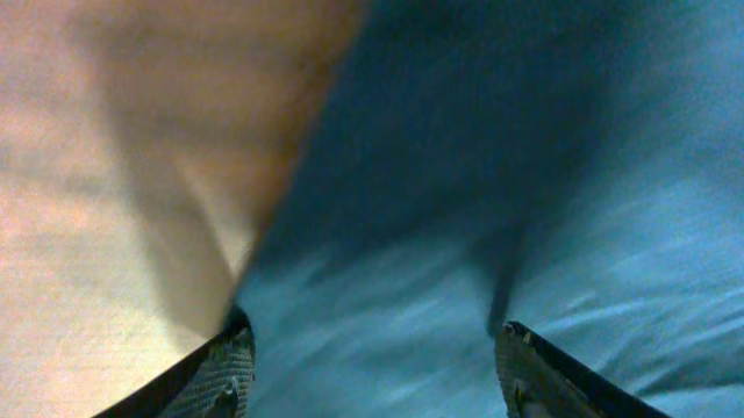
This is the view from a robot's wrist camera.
The gap from the gripper tips to the navy cloth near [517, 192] is around 51 mm.
